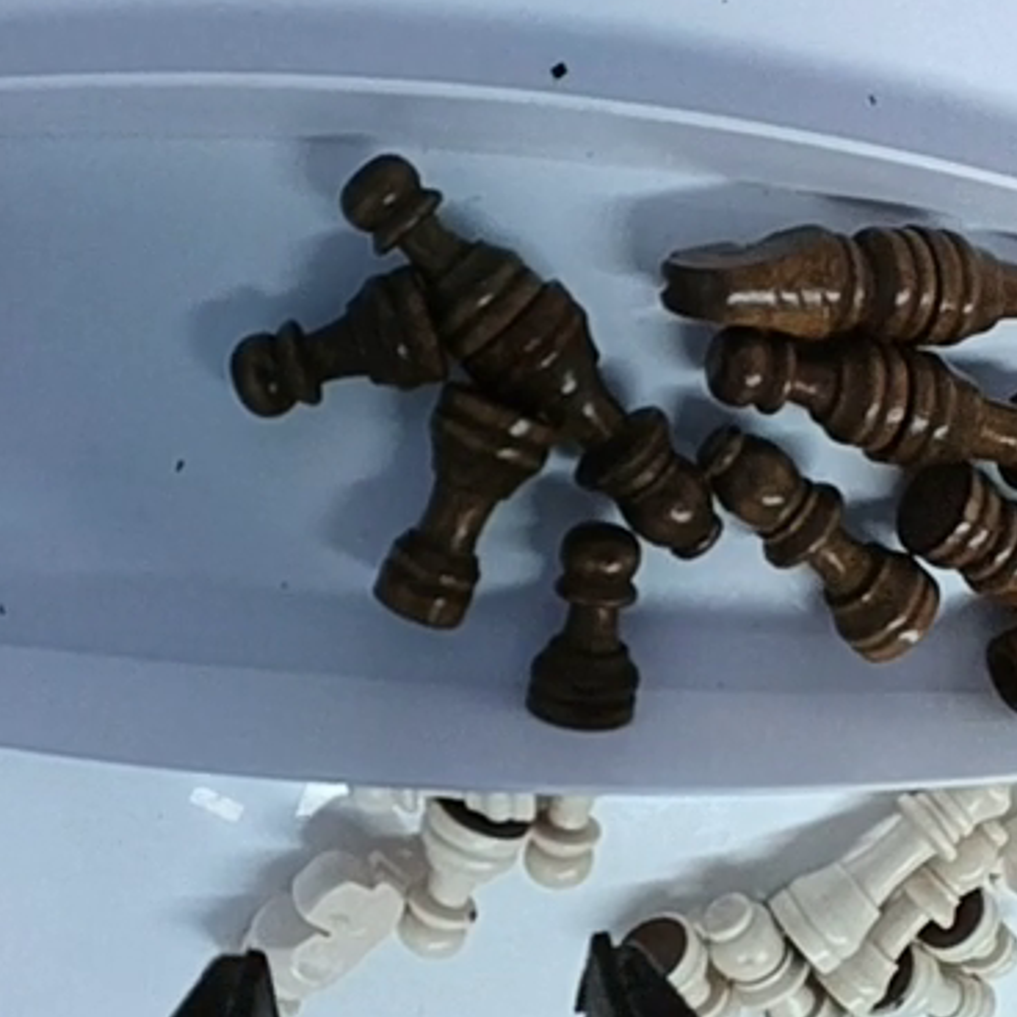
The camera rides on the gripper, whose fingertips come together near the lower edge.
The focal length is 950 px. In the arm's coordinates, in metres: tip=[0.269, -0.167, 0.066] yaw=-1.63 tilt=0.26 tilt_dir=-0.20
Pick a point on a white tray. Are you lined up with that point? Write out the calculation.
White tray: at (48, 87)
Going straight down, the gripper lands at: (417, 810)
Offset right in the picture: about -0.041 m
Offset up in the picture: about 0.098 m
Picture right, in the arm's axes = (cos(yaw), sin(yaw)) = (cos(-1.63), sin(-1.63)) = (-0.059, -0.998)
Picture up, in the arm's axes = (-sin(yaw), cos(yaw)) = (0.998, -0.059)
Move = offset right * picture right + offset up * picture up = -0.041 * (-0.059, -0.998) + 0.098 * (0.998, -0.059) = (0.100, 0.035) m
New position = tip + move = (0.269, -0.167) + (0.100, 0.035) = (0.369, -0.132) m
Distance to move = sqrt(0.100^2 + 0.035^2) = 0.106 m
Lined up (within 0.02 m)? 0.106 >= 0.02, so no
